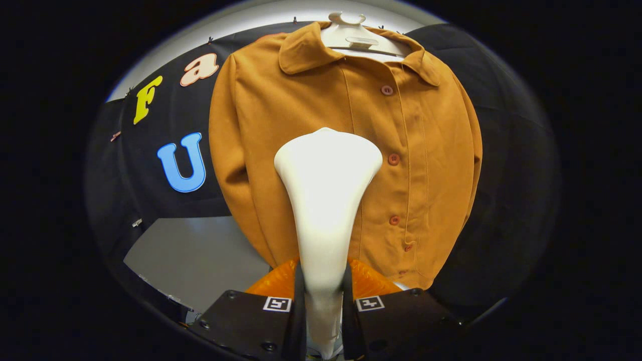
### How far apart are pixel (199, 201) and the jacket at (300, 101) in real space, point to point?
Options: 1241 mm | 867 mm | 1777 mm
867 mm

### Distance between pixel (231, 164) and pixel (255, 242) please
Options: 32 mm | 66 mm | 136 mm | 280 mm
136 mm

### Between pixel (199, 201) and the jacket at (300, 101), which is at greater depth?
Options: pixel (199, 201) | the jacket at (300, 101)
pixel (199, 201)

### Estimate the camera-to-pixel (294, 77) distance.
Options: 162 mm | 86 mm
162 mm

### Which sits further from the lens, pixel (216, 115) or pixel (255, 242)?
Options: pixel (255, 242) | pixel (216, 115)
pixel (255, 242)

